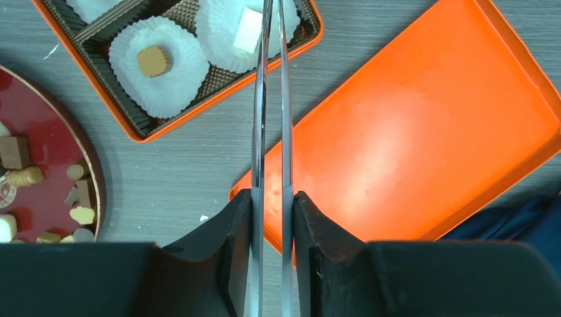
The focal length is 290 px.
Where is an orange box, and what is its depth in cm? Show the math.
Pixel: (433, 130)
Edges: (368, 62), (480, 208)
Apparent size = sqrt((480 - 368)^2 + (208 - 62)^2) = 184 px
Physical size ≈ 20.7 cm
Distance from the camera = focal length * physical size / apparent size = 290 * 20.7 / 184 = 32.6 cm
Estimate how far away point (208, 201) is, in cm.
33.9
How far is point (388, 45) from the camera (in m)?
0.28
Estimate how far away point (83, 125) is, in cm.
31.9
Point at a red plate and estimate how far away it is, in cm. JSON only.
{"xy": [36, 118], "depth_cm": 31.5}
